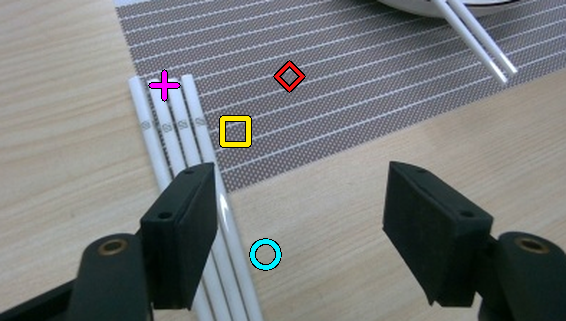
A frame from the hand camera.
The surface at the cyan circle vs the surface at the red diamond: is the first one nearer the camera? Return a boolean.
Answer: True
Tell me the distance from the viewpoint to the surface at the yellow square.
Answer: Approx. 17.7 cm
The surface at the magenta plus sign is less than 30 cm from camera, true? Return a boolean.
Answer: True
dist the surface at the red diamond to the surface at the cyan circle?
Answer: Approx. 10.9 cm
